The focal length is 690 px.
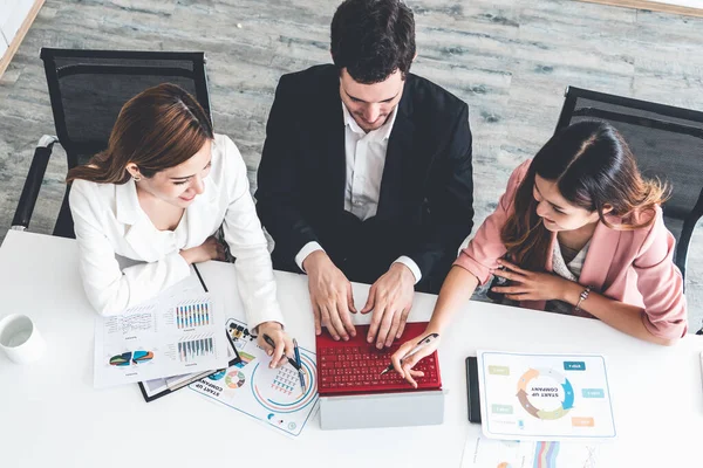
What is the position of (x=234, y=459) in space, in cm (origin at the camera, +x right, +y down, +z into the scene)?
(-25, 48, 147)

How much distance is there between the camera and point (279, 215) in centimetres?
196

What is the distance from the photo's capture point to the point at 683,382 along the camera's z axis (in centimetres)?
159

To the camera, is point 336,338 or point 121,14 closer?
point 336,338

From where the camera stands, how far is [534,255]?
5.97 ft

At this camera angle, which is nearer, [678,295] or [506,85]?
[678,295]

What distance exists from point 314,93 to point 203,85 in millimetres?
331

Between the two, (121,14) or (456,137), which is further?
(121,14)

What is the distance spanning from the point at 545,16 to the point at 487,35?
0.34 metres

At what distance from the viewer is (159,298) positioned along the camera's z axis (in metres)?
1.70

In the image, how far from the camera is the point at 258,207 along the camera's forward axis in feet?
6.63

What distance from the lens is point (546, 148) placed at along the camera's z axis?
158 centimetres

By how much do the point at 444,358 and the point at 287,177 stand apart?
70 cm

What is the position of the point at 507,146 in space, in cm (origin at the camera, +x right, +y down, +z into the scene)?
(69, -39, 303)

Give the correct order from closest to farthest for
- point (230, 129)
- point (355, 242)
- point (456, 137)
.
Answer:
point (456, 137) < point (355, 242) < point (230, 129)

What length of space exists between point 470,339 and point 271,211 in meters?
0.69

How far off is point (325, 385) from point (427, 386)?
22cm

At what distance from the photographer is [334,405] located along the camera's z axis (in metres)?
1.46

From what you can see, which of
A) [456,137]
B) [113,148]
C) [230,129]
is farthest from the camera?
[230,129]

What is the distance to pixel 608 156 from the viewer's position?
4.87 ft

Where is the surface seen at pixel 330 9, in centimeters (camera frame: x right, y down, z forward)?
(-10, -114, 348)

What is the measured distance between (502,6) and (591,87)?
670 mm

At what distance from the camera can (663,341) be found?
1626mm
